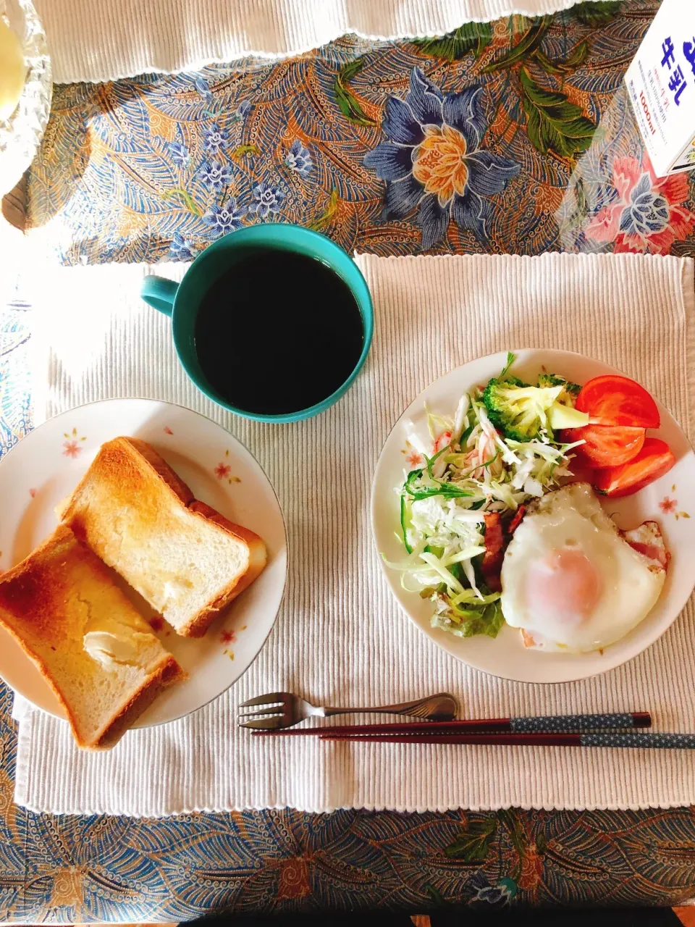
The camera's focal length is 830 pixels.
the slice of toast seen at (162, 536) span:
0.107 meters
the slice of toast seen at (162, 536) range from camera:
0.469 meters
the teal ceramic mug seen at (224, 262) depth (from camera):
0.448 meters
